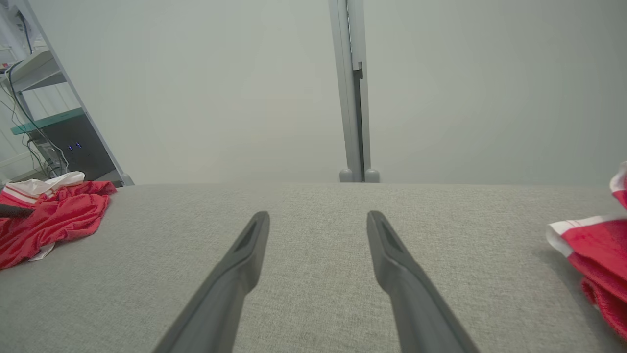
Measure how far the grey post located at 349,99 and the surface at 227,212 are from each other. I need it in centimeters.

Just about 41.8 cm.

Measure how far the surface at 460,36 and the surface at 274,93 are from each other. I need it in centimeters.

Just about 42.5 cm.

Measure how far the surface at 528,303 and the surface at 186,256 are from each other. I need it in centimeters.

Just about 29.1 cm.

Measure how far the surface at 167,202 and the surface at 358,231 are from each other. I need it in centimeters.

Just about 32.1 cm.

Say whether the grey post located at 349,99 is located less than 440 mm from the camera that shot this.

no

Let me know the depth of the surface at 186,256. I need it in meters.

Estimated at 0.250 m.

